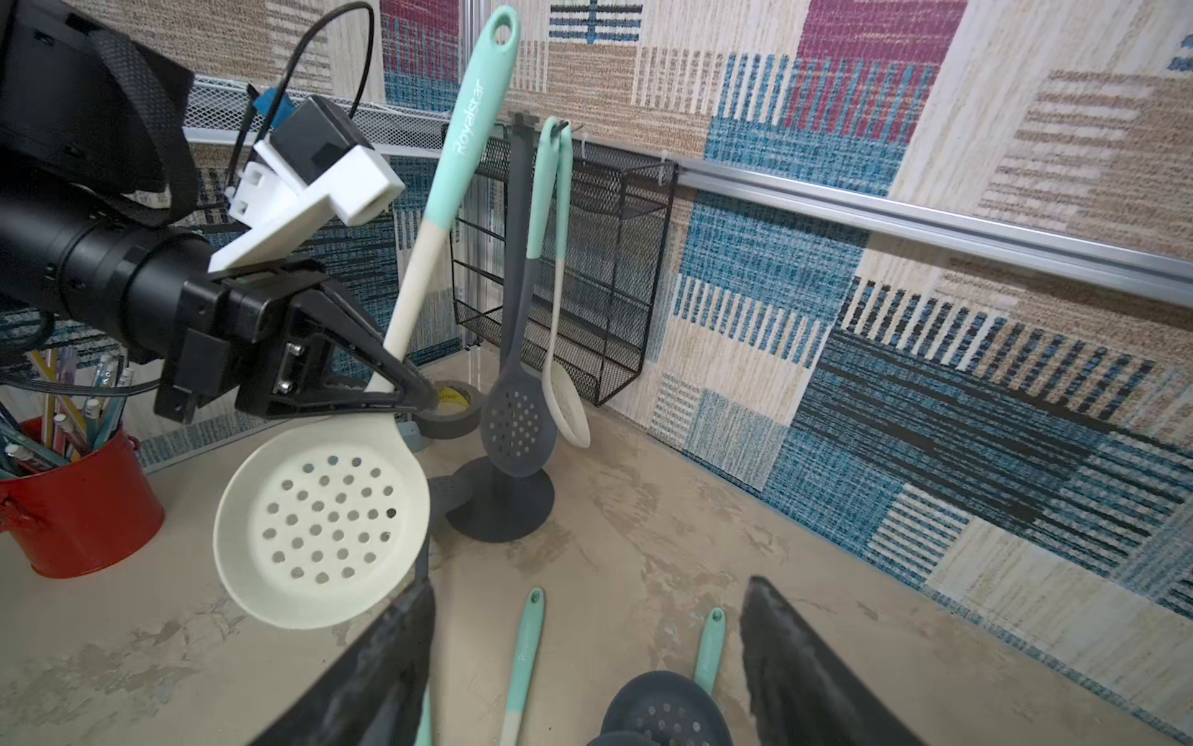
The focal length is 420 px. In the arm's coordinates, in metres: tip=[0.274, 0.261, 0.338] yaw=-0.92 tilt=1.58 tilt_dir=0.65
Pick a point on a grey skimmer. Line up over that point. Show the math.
Grey skimmer: pixel (521, 413)
Spot straight below the gripper: below the picture
Gap right in the picture ≈ -0.057 m
Gap up in the picture ≈ 0.333 m
Picture right, in the arm's axes = (cos(yaw), sin(yaw)) = (cos(-0.92), sin(-0.92)) = (0.606, -0.796)
Picture up, in the arm's axes = (-sin(yaw), cos(yaw)) = (0.796, 0.606)
Move = gap right × picture right + gap up × picture up = -0.057 × (0.606, -0.796) + 0.333 × (0.796, 0.606) = (0.231, 0.247) m
Goal = tip + move = (0.274, 0.261) + (0.231, 0.247) = (0.505, 0.508) m
Distance to move = √(0.231² + 0.247²) = 0.338 m
Already lined up (within 0.02 m)? 0.338 ≥ 0.02, so no
